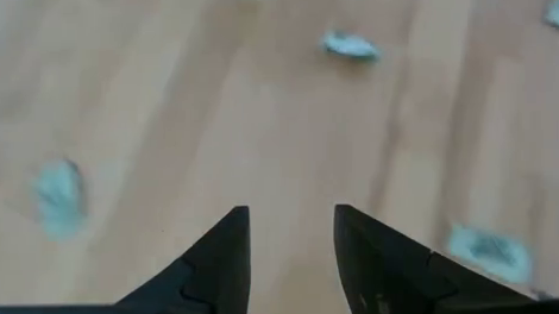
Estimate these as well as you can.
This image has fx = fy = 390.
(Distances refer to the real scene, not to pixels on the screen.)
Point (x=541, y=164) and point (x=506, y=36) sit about 5 inches from each other.
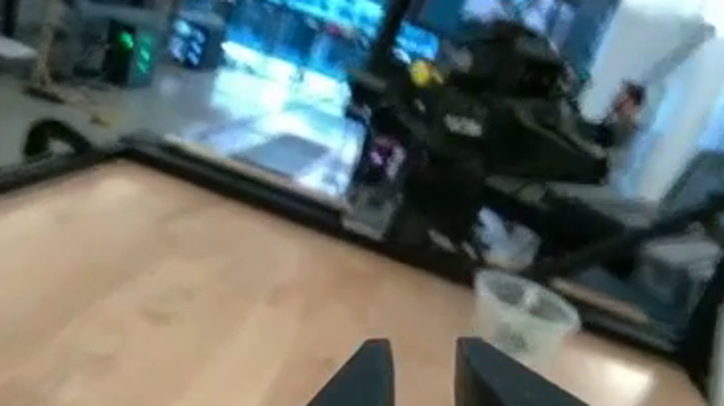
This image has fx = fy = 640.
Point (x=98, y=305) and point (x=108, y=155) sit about 14 inches from each other.
